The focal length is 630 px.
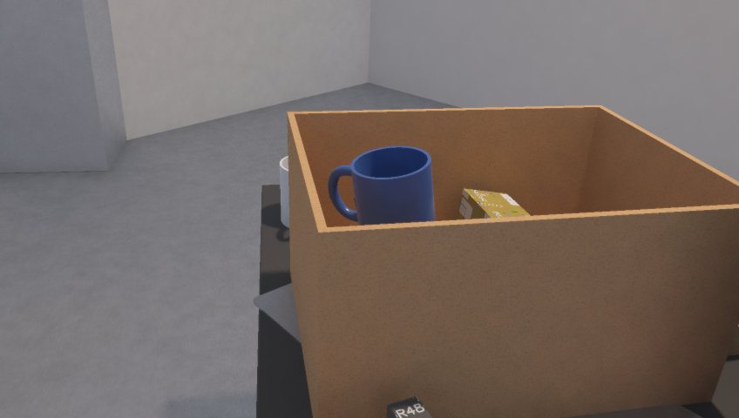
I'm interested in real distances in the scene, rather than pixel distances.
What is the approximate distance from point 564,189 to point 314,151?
1.122 ft

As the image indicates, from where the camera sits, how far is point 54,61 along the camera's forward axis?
2412 millimetres

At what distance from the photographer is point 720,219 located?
0.535 metres

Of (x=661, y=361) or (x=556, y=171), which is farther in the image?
(x=556, y=171)

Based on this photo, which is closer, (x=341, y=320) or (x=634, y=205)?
(x=341, y=320)

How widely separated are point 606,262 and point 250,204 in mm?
1982

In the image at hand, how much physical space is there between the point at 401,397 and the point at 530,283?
0.151m

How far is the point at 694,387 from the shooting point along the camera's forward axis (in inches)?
24.50

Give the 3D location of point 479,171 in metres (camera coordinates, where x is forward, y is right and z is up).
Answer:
(0.805, 0.141, 0.049)

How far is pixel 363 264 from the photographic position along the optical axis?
485 millimetres

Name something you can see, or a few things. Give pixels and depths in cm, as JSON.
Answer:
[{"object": "mug", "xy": [387, 192], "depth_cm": 54.8}]

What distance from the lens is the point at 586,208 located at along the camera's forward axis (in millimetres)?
840

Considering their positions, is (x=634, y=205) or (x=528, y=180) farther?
(x=528, y=180)

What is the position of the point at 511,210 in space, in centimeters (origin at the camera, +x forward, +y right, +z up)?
(74.7, 16.8, -0.2)

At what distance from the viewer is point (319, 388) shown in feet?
1.741

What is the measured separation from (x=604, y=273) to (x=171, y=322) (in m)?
1.415

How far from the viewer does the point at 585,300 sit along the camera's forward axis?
0.545m

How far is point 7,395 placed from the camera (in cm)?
144.4
